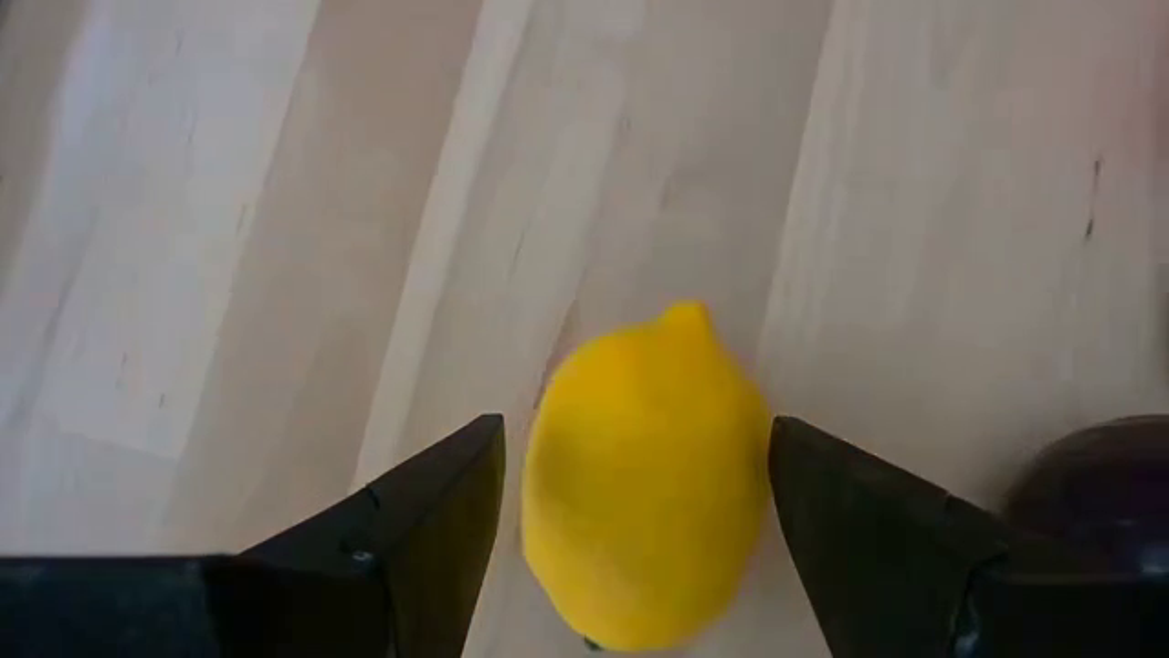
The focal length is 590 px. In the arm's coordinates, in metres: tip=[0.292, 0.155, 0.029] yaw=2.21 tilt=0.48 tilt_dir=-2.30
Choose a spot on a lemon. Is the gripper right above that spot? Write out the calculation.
Lemon: at (643, 477)
Going straight down, the gripper lands at: (644, 438)
Gap right in the picture ≈ 0.000 m
Gap up in the picture ≈ -0.007 m
Picture right, in the arm's axes = (cos(yaw), sin(yaw)) = (cos(2.21), sin(2.21)) = (-0.597, 0.803)
Picture up, in the arm's axes = (-sin(yaw), cos(yaw)) = (-0.803, -0.597)
Move = gap right · picture right + gap up · picture up = 0.000 · (-0.597, 0.803) + (-0.007) · (-0.803, -0.597) = (0.006, 0.004) m
Goal = tip + move = (0.292, 0.155) + (0.006, 0.004) = (0.298, 0.159) m
Length of the move = √(0.006² + 0.004²) = 0.007 m
Lined up (within 0.02 m)? 0.007 < 0.02, so yes
